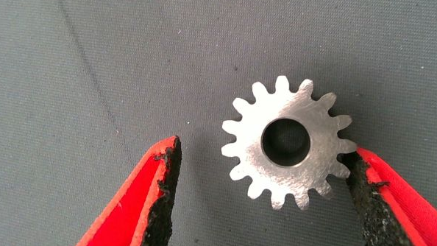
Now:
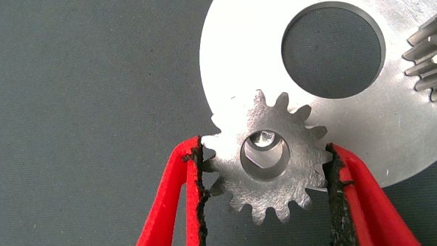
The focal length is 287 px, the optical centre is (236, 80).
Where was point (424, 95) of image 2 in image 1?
out of view
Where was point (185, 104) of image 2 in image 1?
out of view
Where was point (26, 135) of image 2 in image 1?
out of view
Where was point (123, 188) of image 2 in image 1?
[312, 10]
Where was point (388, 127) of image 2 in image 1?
out of view
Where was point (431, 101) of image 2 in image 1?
out of view
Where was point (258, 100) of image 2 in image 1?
moved
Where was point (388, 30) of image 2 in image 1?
out of view
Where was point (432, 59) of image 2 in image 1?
out of view
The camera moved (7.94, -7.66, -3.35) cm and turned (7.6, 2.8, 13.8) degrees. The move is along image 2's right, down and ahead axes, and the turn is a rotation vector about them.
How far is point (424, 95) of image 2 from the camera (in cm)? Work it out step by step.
Same point in image 1: out of view, so can't triangulate
Depth by eye ≈ 13.1 cm
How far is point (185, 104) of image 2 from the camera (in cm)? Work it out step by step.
Same point in image 1: out of view, so can't triangulate
Depth by eye ≈ 15.4 cm
